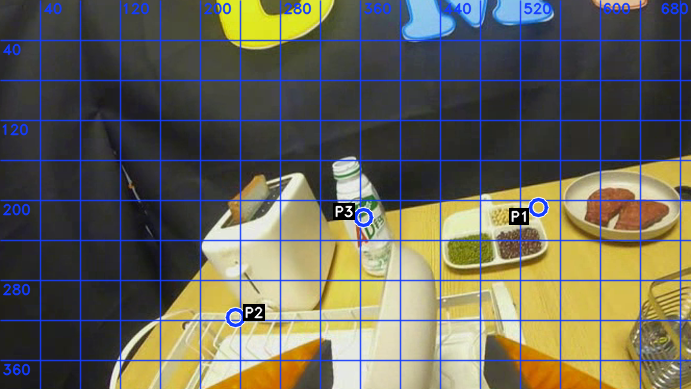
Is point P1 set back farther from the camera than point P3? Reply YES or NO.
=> YES
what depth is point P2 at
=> In this image, the depth of point P2 is roughly 0.408 metres.
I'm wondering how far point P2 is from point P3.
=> The 3D distance between point P3 and point P2 comes to 0.231 metres.
